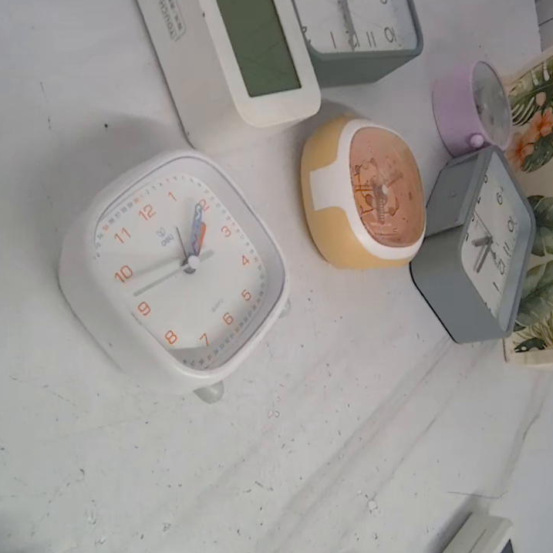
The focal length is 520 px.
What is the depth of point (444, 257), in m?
0.394
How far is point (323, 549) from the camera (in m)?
0.315
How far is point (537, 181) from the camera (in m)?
0.494
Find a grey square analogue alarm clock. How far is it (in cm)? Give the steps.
Position in the image: (480, 215)
Opposite edges: (451, 337), (498, 149)
Span in the image = sqrt((498 - 451)^2 + (337 - 149)^2) = 194 px
Actual span: about 16.0 cm
Depth = focal length * actual span / span in the image = 520 * 16.0 / 194 = 42.9 cm
